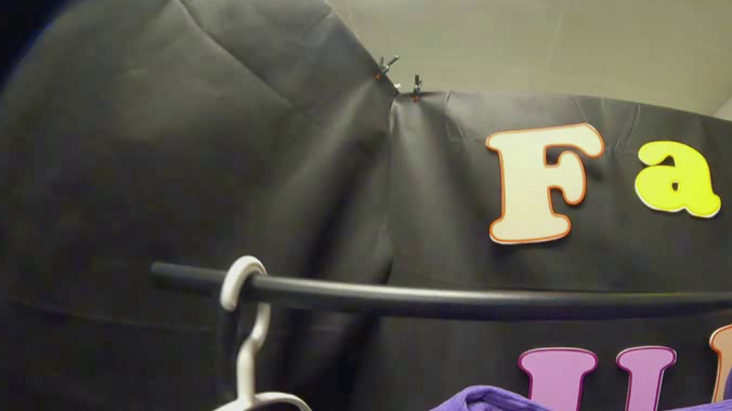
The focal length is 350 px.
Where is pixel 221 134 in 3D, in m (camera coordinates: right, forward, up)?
(-0.193, 0.415, 0.106)

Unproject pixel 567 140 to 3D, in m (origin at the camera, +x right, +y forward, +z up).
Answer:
(0.430, 0.660, 0.181)

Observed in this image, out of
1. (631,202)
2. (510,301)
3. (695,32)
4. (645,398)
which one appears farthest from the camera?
(695,32)

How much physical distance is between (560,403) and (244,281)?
581mm

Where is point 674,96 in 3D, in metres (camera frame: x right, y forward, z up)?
(1.935, 1.539, 0.970)

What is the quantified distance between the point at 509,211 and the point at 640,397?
0.495 m

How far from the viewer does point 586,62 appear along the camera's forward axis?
5.408 feet

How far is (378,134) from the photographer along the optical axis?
0.792 metres

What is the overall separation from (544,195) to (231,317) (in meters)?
0.643

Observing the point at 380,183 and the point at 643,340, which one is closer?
the point at 643,340

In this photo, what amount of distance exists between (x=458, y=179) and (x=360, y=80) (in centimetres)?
34.3

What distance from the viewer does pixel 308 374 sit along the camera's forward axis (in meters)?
0.457

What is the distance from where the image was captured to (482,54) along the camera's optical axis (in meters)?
1.902

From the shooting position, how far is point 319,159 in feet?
1.944

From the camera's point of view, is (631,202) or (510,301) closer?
(510,301)

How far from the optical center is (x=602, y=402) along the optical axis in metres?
0.400

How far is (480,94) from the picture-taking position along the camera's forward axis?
884 mm

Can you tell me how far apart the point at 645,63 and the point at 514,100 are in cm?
155.6

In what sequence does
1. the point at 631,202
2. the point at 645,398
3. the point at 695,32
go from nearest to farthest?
1. the point at 645,398
2. the point at 631,202
3. the point at 695,32

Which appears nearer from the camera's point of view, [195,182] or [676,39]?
[195,182]

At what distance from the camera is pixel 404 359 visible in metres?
0.553

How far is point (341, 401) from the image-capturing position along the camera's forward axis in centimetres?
52.0

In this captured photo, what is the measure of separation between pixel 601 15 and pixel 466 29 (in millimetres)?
793
